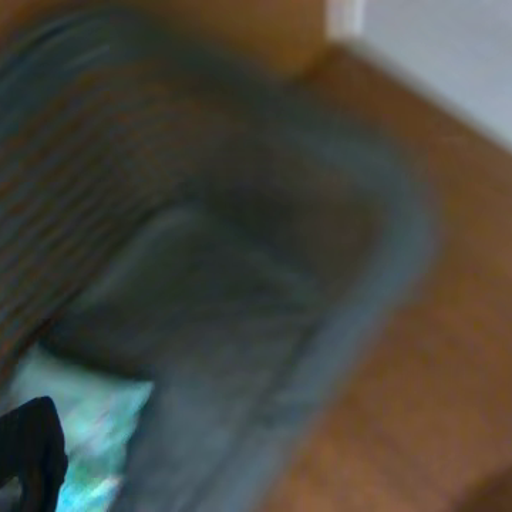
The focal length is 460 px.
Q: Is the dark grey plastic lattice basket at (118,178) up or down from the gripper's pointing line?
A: down
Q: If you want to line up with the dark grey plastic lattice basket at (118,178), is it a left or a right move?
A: left
